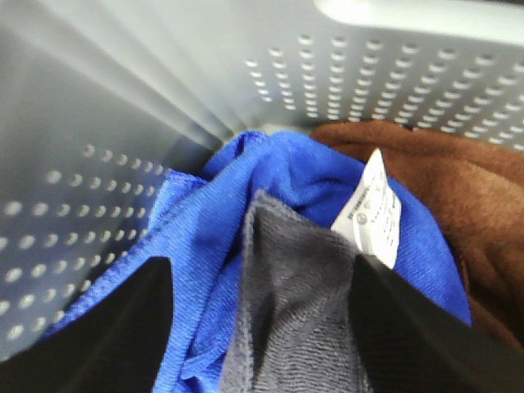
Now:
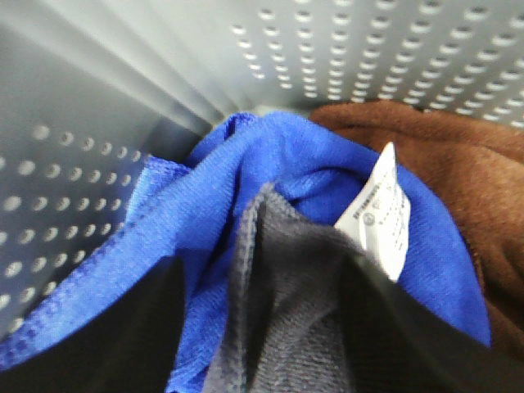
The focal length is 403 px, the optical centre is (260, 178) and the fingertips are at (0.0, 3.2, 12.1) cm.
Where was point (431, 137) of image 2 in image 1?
[419, 152]
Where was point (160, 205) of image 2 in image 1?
[182, 212]
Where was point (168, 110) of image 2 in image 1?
[186, 130]
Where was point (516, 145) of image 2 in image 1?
[494, 159]
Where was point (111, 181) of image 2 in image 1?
[139, 192]
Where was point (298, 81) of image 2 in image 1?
[301, 103]
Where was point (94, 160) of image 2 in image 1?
[126, 174]
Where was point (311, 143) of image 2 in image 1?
[313, 158]
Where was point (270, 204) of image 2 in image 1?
[272, 209]
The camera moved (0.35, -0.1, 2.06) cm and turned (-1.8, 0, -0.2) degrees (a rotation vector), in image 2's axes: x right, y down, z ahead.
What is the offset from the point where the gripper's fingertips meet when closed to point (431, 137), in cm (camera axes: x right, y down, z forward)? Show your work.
Match in image 1: (419, 152)
Lens distortion: small
Corrected for the turn = (419, 152) rotated by (1.8, 0, 0.2) degrees = (420, 140)
Shift in x = 420 − 431 = -11 px
Pixels from centre = 420 − 260 = 160 px
Depth = (focal length × move right − pixels from centre × move ahead) / shift = (403 × 0.35 − 160 × 2.06) / (-11) = (141.05 − 329.6) / (-11) = -188.55 / (-11) = 17.1 cm
Right of the camera = (x − centre x) × depth / focal length = (431 − 260) × 17.1 / 403 = 7.3 cm
Down from the camera = (y − centre y) × depth / focal length = (137 − 178) × 17.1 / 403 = -1.7 cm
From the fingertips = (right, down, depth) − fingertips = (7.3, -1.7, 17.1) − (0.0, 3.2, 12.1) = (7.3, -4.9, 5.0) cm
Between the fingers? no
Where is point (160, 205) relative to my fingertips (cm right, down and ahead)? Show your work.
Match in image 1: (182, 212)
Lens distortion: small
Corrected for the turn = (182, 212) rotated by (1.8, 0, 0.2) degrees = (182, 199)
Shift in x = 182 − 160 = 22 px
Pixels from centre = 182 − 260 = -78 px
Depth = (focal length × move right − pixels from centre × move ahead) / shift = (403 × 0.35 − (-78) × 2.06) / 22 = (141.05 − (-160.68)) / 22 = 301.73 / 22 = 13.7 cm
Right of the camera = (x − centre x) × depth / focal length = (160 − 260) × 13.7 / 403 = -3.4 cm
Down from the camera = (y − centre y) × depth / focal length = (205 − 178) × 13.7 / 403 = 0.9 cm
From the fingertips = (right, down, depth) − fingertips = (-3.4, 0.9, 13.7) − (0.0, 3.2, 12.1) = (-3.4, -2.3, 1.6) cm
Between the fingers? no
